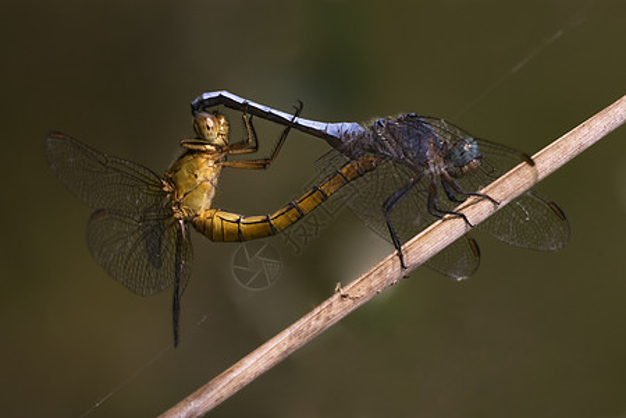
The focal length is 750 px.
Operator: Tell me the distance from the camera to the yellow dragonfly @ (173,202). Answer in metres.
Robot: 0.108 m.
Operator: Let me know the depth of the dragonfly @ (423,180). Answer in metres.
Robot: 0.107 m.
